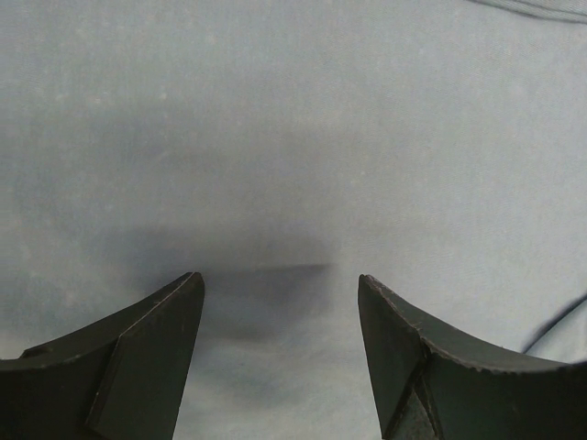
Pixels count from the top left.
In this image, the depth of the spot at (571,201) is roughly 20.5 centimeters.
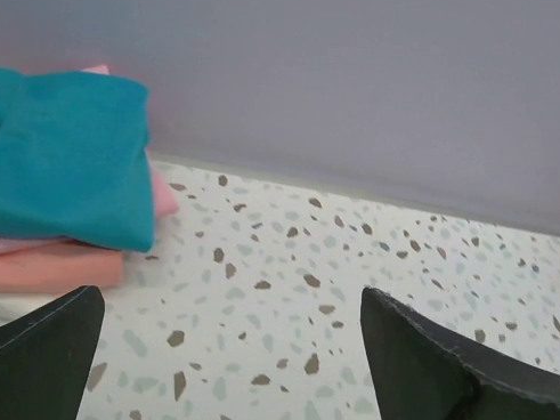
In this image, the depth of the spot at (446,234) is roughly 65.0 centimeters.
